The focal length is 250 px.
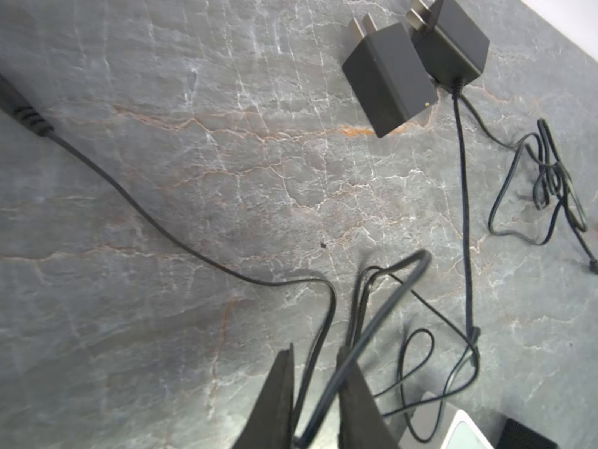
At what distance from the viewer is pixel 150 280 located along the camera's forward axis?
108 millimetres

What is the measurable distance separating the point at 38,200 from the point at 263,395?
105 millimetres

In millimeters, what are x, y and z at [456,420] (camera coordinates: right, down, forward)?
(85, 99, 134)

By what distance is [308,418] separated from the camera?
5.02 inches

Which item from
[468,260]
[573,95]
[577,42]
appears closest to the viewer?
[468,260]

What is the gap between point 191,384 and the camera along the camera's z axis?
11.0 cm

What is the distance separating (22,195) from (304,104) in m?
0.126

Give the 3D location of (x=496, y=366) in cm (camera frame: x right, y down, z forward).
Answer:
(14.6, 9.8, 18.1)

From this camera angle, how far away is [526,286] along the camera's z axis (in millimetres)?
205

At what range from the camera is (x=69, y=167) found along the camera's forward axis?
0.334ft

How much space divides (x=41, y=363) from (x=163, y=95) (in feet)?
0.350

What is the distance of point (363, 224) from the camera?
15.0 cm

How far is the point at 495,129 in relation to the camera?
21.1 centimetres

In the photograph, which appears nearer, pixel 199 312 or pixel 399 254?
pixel 199 312

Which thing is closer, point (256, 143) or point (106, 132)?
point (106, 132)

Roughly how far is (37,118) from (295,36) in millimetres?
125

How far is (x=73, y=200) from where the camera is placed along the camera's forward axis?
0.101m
